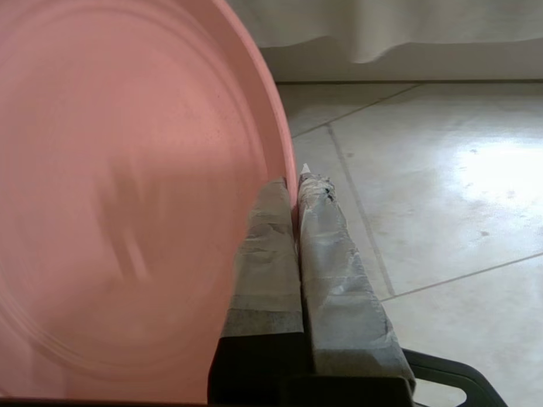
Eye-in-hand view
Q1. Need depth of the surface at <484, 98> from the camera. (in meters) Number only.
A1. 0.613

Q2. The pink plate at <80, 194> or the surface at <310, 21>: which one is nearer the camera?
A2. pink plate at <80, 194>

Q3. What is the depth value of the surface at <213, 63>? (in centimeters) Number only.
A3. 14.8

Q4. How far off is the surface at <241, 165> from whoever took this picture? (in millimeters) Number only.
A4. 158

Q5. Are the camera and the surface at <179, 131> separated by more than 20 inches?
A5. no

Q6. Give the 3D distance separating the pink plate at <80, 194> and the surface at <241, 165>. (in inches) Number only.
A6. 3.5

